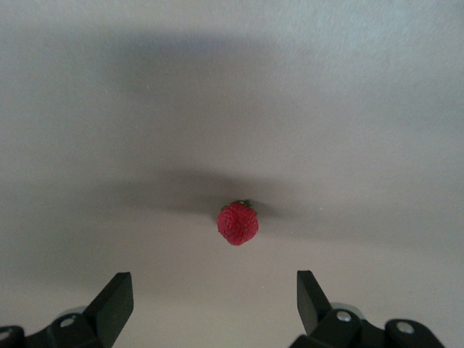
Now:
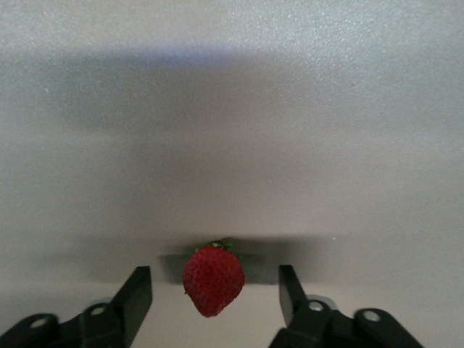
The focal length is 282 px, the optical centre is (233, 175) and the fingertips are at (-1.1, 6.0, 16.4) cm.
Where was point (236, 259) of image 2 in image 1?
[254, 213]
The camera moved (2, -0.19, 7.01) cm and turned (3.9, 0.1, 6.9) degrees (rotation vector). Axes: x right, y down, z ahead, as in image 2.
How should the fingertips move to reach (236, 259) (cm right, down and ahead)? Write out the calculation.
In image 1: (254, 213)
Lens distortion: small
With the camera's turn undone = (254, 213) rotated by (-3.9, -0.1, -6.9) degrees = (259, 230)
Shift in y = 230 - 259 = -29 px
Pixels from centre = 230 - 175 = 55 px
Depth = (focal length · move down - pixels from centre · move ahead) / shift = (282 · (-0.19) - 55 · 7.01) / (-29) = (-53.58 - 385.55) / (-29) = -439.13 / (-29) = 15.1 cm
Right of the camera = (x - centre x) · depth / focal length = (236 - 233) · 15.1 / 282 = 0.2 cm
Down from the camera = (y - centre y) · depth / focal length = (259 - 175) · 15.1 / 282 = 4.5 cm
From the fingertips = (right, down, depth) - fingertips = (0.2, 4.5, 15.1) - (-1.1, 6.0, 16.4) = (1.3, -1.5, -1.3) cm
Is that point where the fingertips would close? maybe
